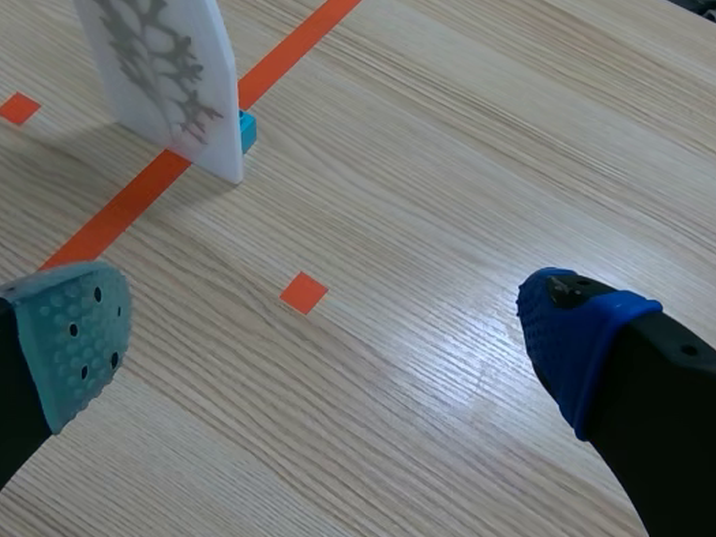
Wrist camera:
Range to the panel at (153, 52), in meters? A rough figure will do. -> I'd say 0.26 m.
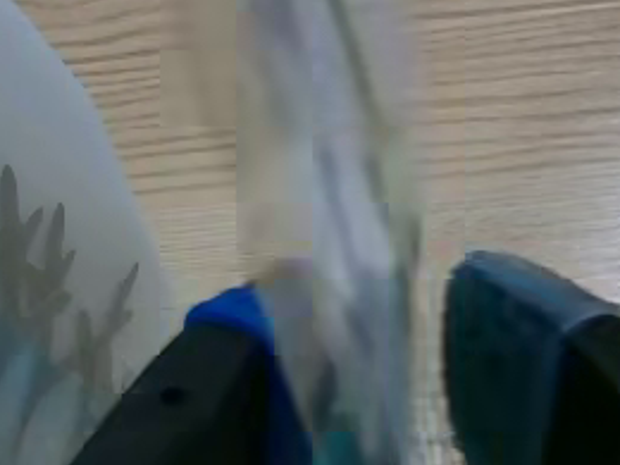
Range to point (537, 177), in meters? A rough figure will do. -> I'd say 0.24 m.
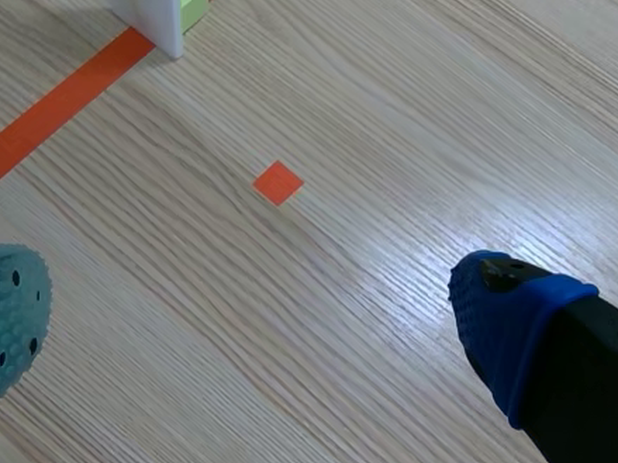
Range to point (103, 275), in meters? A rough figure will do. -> I'd say 0.27 m.
